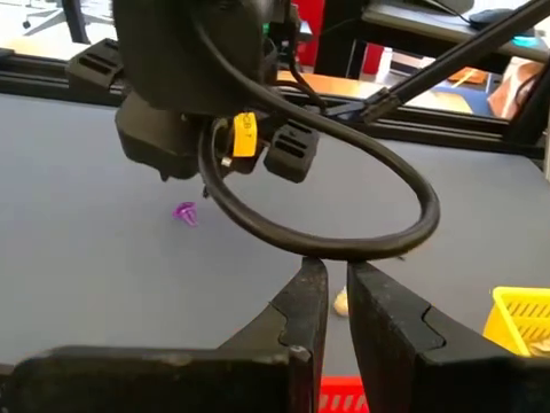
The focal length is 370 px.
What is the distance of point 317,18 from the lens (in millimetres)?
776

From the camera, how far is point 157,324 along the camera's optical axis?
0.265 metres

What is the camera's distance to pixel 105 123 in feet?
1.423

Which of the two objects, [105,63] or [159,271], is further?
[159,271]

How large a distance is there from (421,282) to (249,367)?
31.3 centimetres

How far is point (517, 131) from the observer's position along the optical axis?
0.467 metres

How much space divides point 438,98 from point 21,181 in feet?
1.909

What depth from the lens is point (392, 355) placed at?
64 millimetres

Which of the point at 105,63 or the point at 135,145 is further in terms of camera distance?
the point at 105,63

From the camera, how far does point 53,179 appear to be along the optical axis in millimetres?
360

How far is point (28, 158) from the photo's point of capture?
378 mm

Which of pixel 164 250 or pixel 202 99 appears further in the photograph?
pixel 164 250

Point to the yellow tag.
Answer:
(244, 133)

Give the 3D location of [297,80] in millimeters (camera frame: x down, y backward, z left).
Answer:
(-161, -476, -29)

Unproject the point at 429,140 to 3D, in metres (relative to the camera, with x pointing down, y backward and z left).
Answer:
(-0.086, -0.475, -0.201)

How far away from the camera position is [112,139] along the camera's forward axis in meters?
0.414

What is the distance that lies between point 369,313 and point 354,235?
27.7 cm

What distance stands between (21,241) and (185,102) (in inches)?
9.13
